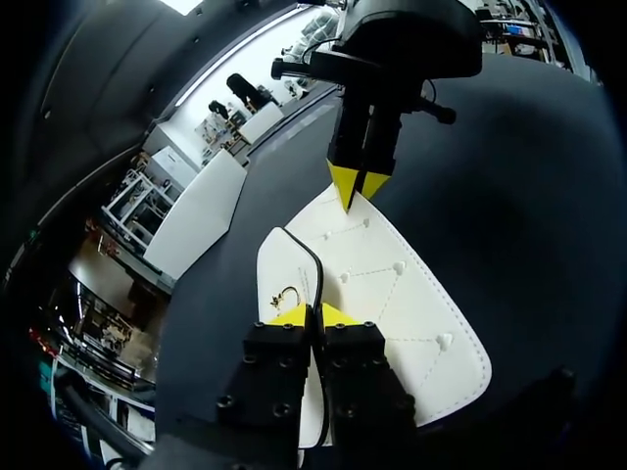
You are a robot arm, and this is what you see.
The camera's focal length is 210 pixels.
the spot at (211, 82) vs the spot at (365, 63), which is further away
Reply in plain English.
Between the spot at (211, 82) and the spot at (365, 63), the object deeper in the scene is the spot at (211, 82).
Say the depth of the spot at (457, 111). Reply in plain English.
The range from the camera to the spot at (457, 111) is 9.4 in.
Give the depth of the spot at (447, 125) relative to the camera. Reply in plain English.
The spot at (447, 125) is at a depth of 9.3 in.
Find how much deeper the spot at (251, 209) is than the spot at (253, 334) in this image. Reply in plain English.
From the camera, the spot at (251, 209) is more distant than the spot at (253, 334) by 16.2 in.
